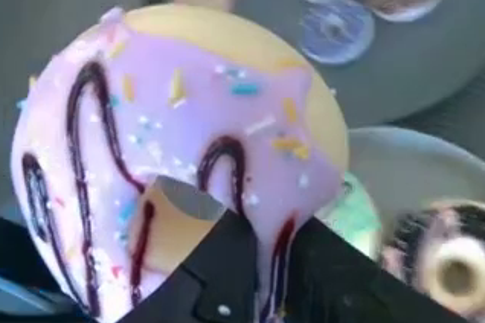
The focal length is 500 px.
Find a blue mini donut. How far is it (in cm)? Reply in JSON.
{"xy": [336, 23], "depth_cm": 34.7}
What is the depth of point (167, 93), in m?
0.101
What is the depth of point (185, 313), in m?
0.062
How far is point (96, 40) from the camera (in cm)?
10.9
